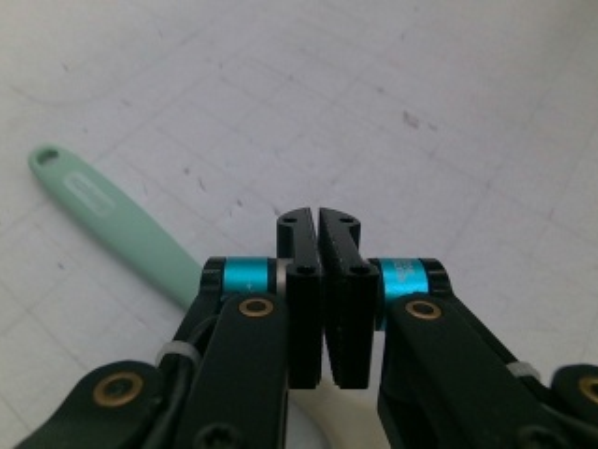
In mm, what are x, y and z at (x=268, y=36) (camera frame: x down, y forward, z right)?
(-94, 202, -16)

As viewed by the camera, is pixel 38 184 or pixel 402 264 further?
pixel 38 184

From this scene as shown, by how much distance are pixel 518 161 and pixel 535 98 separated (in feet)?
0.14

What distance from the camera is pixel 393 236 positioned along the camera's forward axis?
147 mm

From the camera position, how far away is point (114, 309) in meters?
0.12

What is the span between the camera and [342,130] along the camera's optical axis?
172 millimetres

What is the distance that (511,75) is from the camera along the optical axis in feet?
0.65

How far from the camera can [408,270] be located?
8.0 cm

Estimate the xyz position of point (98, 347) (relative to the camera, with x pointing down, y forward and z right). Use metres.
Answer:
(0.037, 0.119, -0.061)

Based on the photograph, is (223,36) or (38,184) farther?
(223,36)

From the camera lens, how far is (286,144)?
0.543ft

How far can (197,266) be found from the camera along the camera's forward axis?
0.436ft

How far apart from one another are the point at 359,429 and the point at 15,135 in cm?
16.9

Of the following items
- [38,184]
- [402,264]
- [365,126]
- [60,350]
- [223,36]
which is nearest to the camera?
[402,264]

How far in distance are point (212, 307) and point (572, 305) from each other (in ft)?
0.41

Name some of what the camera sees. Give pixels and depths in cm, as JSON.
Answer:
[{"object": "spatula", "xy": [116, 229], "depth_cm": 13.9}]

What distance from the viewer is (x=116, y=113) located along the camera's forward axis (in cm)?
16.9

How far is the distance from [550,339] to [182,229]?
12.5cm
